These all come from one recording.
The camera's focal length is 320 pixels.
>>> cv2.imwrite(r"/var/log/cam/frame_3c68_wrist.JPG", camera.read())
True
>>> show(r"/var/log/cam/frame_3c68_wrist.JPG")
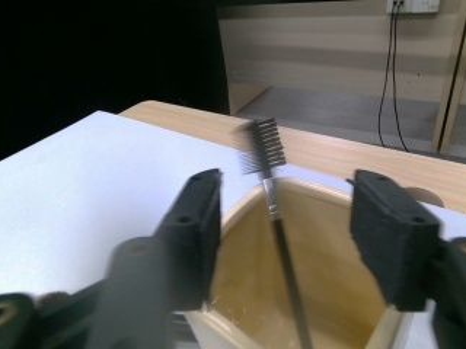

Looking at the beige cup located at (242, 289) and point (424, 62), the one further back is point (424, 62).
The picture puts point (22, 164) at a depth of 0.480 meters.
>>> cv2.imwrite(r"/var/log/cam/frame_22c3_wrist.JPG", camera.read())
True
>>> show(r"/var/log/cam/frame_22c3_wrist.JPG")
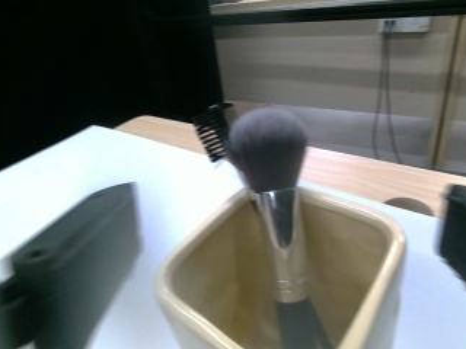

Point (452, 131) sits 1.216 meters from the camera.
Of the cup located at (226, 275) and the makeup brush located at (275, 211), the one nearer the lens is the makeup brush.
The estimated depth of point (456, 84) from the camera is 1.110 meters.
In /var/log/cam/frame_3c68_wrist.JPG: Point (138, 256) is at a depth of 0.067 meters.
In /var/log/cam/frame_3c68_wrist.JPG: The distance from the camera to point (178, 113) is 0.572 meters.
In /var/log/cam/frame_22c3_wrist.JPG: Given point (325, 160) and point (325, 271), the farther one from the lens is point (325, 160).
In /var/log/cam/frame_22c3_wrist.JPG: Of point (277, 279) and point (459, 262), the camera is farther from point (277, 279).
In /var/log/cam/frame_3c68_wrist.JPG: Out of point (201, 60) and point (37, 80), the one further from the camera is point (201, 60).
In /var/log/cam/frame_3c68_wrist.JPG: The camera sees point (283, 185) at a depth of 0.157 meters.
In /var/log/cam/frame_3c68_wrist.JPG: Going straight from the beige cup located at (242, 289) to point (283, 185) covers 0.063 meters.
